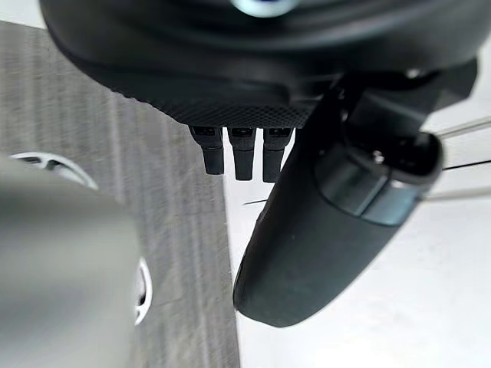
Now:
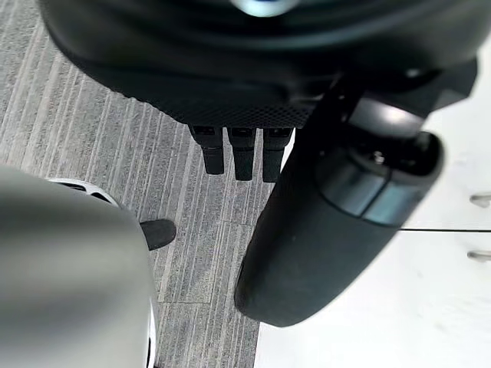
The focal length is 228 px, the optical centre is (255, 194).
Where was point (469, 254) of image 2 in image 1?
hidden
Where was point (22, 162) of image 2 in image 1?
out of view
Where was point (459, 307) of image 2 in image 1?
hidden
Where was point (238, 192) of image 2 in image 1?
[179, 181]
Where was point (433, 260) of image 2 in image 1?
hidden
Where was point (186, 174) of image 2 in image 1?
[113, 176]
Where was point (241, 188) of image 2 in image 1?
[181, 176]
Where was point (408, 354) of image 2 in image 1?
[353, 291]
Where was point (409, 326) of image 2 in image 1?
hidden
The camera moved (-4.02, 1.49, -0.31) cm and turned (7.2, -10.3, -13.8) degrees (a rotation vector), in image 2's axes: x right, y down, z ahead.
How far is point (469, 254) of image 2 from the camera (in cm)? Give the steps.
Same point in image 1: hidden, so can't triangulate
Estimated depth ≈ 26.4 cm
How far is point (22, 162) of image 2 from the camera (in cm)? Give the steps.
Same point in image 1: out of view, so can't triangulate
Estimated depth ≈ 47.0 cm
